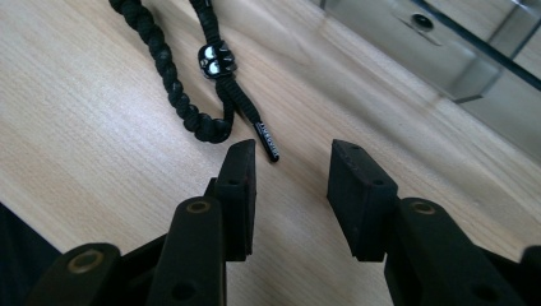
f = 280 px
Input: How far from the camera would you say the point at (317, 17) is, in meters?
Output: approximately 0.113 m
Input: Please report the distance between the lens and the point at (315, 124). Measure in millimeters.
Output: approximately 115 mm
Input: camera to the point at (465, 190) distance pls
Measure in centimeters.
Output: approximately 11.2 cm
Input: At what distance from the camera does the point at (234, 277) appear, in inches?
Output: approximately 4.8 in
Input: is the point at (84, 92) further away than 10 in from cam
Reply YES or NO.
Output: NO
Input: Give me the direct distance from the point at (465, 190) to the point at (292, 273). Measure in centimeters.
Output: approximately 7.9 cm
